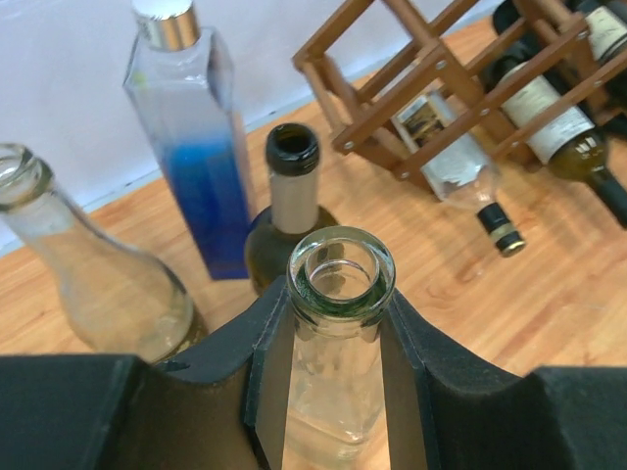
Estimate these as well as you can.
Can you tell how far the surface at 474,309 is from the camera (cm)?
47.7

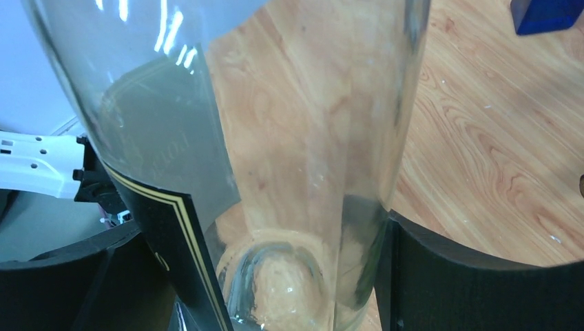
Can you tell how far the surface at 526,36 is from the camera (cm)?
38.7

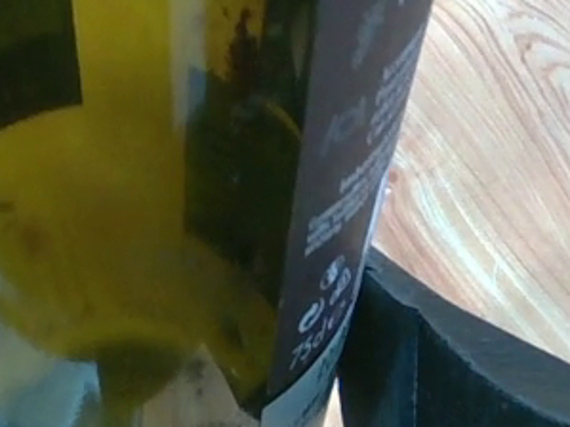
Can you tell how far the surface at 149,56 is from the camera (cm)?
6.5

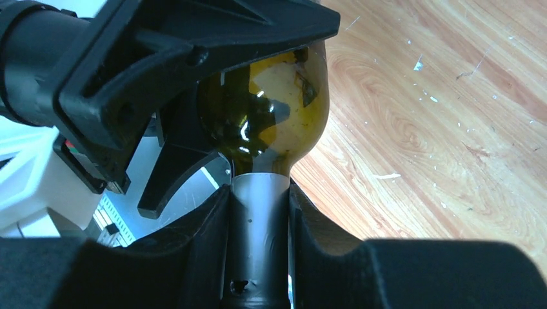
Can you tell how far the surface at 346,95 is from the camera (cm)?
36.0

